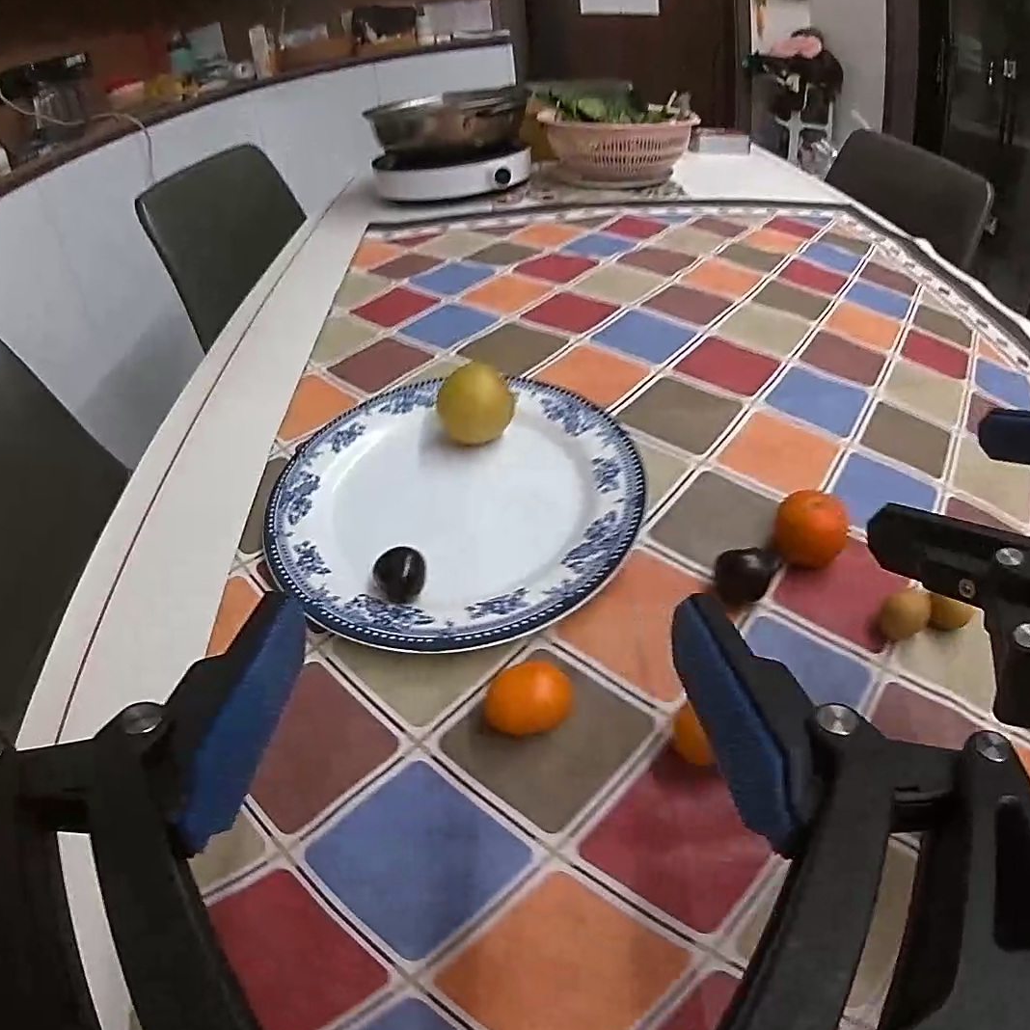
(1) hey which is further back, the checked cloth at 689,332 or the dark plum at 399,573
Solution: the checked cloth
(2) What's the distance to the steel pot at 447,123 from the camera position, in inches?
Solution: approx. 29.2 in
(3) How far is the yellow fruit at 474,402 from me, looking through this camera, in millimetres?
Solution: approx. 353 mm
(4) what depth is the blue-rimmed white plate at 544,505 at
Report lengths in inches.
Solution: approx. 12.9 in
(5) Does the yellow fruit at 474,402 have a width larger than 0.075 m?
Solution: nope
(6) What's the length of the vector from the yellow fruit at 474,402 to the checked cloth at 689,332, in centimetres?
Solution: approx. 21.6 cm
